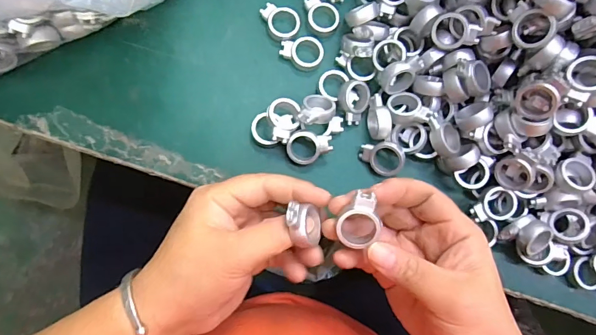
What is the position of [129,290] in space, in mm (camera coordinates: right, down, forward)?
(-95, 69, 223)

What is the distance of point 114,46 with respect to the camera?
30.9 centimetres

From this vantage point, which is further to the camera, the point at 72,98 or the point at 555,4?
the point at 72,98

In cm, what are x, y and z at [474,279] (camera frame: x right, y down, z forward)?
(10.0, 6.4, 22.7)

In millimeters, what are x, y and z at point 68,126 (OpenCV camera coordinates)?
(-171, -30, 297)

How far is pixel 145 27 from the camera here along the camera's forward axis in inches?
12.31

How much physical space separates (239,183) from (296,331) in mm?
138

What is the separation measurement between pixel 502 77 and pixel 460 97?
0.126 ft

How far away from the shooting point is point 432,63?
311mm

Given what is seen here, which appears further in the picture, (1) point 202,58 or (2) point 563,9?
(1) point 202,58

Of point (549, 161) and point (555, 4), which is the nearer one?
point (555, 4)

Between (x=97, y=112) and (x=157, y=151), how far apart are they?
2.14 inches

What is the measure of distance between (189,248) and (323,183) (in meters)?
0.129

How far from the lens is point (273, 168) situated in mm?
311

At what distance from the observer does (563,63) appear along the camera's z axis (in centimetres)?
27.2

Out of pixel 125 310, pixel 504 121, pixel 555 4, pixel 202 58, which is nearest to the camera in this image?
pixel 125 310

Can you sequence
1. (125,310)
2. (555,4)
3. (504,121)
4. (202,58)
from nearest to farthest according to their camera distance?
(125,310) < (555,4) < (504,121) < (202,58)

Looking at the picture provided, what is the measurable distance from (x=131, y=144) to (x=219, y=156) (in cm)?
6.6

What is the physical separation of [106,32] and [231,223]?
0.617 feet

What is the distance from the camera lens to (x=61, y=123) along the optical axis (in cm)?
29.6

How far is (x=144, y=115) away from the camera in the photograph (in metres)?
0.306

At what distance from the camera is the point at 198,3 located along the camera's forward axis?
12.71 inches

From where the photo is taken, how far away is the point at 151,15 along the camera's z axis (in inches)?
12.38
